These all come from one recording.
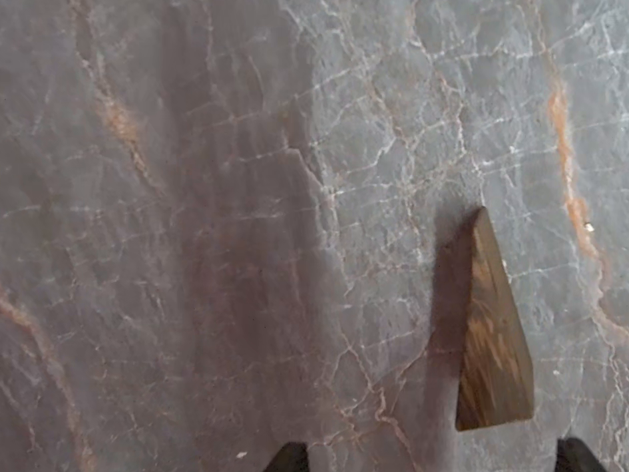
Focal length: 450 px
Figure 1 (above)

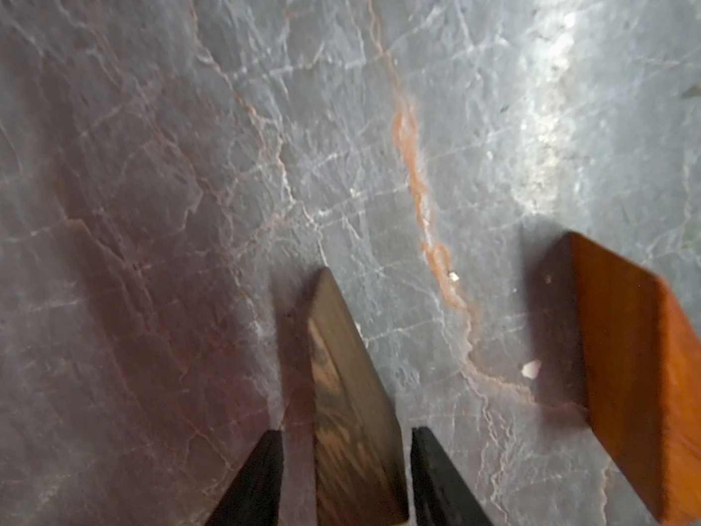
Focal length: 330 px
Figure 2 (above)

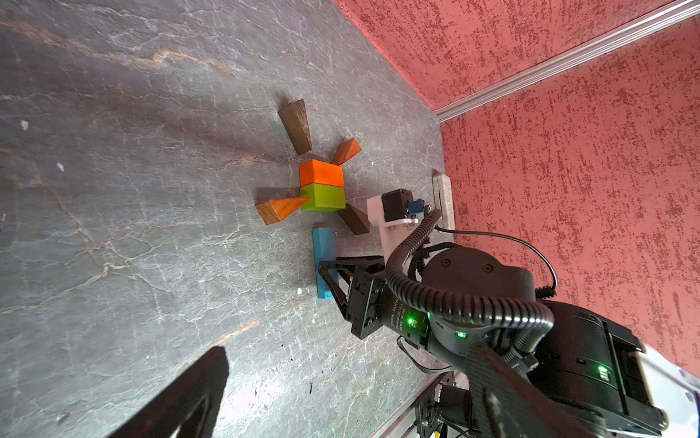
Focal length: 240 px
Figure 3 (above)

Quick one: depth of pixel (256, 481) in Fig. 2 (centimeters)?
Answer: 7.5
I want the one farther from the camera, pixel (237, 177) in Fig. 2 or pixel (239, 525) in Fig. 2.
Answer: pixel (237, 177) in Fig. 2
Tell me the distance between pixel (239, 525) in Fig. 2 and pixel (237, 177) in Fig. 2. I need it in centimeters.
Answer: 7.2
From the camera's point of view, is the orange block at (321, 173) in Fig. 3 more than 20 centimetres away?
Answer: Yes.
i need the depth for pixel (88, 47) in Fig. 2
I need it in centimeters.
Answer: 7.9
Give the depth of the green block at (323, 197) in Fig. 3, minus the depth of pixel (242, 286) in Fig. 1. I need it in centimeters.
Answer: 13.1
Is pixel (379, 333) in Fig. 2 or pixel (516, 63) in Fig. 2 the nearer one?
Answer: pixel (516, 63) in Fig. 2
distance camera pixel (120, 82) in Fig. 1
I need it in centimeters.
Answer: 19.8
